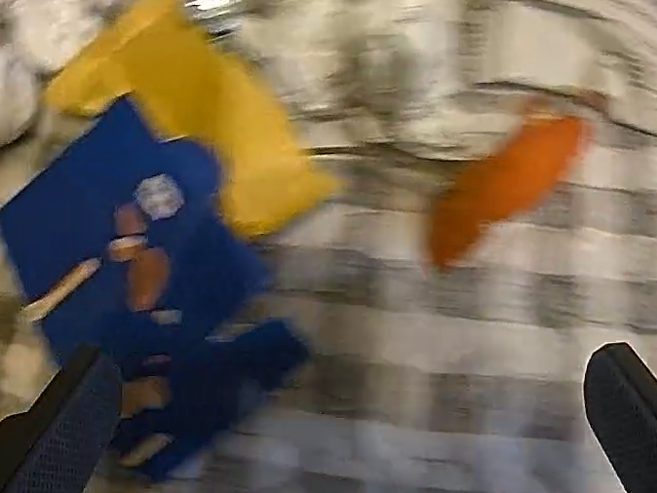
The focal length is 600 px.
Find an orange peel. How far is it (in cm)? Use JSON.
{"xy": [501, 182], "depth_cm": 16.6}
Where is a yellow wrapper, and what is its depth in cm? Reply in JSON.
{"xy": [195, 105], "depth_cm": 18.9}
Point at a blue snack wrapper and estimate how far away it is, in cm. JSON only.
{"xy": [147, 261], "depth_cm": 16.3}
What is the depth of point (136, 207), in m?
0.169
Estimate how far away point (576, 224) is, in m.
0.183
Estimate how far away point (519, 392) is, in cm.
16.0
